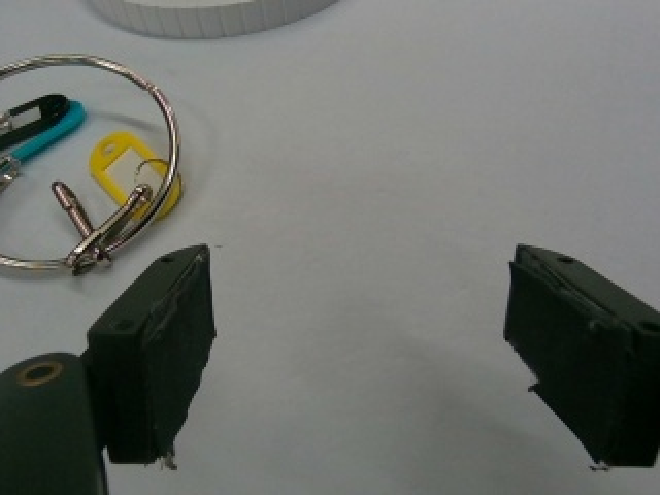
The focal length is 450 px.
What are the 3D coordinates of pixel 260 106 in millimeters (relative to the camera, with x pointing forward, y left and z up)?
(190, 29, 60)

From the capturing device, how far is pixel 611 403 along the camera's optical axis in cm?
6.9

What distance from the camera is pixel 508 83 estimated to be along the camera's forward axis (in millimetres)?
193

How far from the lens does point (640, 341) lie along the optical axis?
0.064m

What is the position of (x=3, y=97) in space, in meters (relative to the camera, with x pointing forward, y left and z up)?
(0.199, 0.149, 0.068)

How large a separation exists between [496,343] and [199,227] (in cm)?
10.4

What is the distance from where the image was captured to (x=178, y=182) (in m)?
0.165

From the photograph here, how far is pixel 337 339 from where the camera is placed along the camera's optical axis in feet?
0.436

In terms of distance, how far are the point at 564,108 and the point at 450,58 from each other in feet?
0.177

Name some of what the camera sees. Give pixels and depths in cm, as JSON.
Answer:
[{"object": "teal tag", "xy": [56, 126], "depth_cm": 18.1}, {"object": "yellow tag", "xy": [139, 170], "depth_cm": 16.6}]

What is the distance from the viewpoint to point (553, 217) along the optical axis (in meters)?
0.155

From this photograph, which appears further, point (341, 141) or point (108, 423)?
point (341, 141)

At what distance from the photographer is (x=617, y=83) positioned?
0.192 meters

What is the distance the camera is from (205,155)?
0.576 feet

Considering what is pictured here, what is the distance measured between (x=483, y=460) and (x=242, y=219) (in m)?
0.104

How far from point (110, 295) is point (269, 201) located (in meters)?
0.062

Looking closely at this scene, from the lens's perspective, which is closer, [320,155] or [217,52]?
[320,155]

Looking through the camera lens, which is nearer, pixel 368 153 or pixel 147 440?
pixel 147 440
